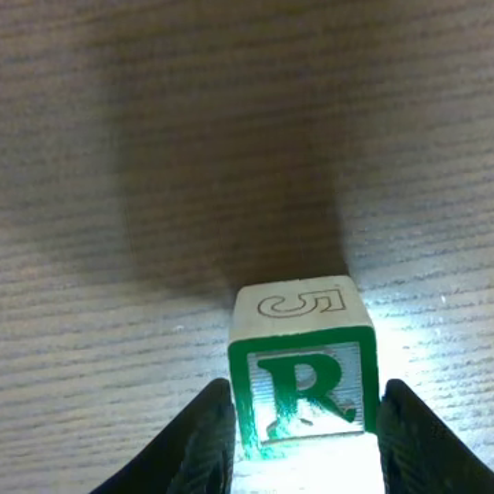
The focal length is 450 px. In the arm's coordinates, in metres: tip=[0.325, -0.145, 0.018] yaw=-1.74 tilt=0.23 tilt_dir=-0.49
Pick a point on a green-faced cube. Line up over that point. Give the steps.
Green-faced cube: pixel (303, 365)
Where the gripper would land: (298, 405)
Error right in the picture ≈ 0.001 m
Error up in the picture ≈ 0.010 m
Picture right, in the arm's axes = (cos(yaw), sin(yaw)) = (cos(-1.74), sin(-1.74)) = (-0.168, -0.986)
Picture up, in the arm's axes = (-sin(yaw), cos(yaw)) = (0.986, -0.168)
Move = error right · picture right + error up · picture up = 0.001 · (-0.168, -0.986) + 0.010 · (0.986, -0.168) = (0.010, -0.003) m
Goal = tip + move = (0.325, -0.145) + (0.010, -0.003) = (0.335, -0.148) m
Distance to move = √(0.010² + (-0.003)²) = 0.010 m
Already lined up (within 0.02 m)? 0.010 < 0.02, so yes
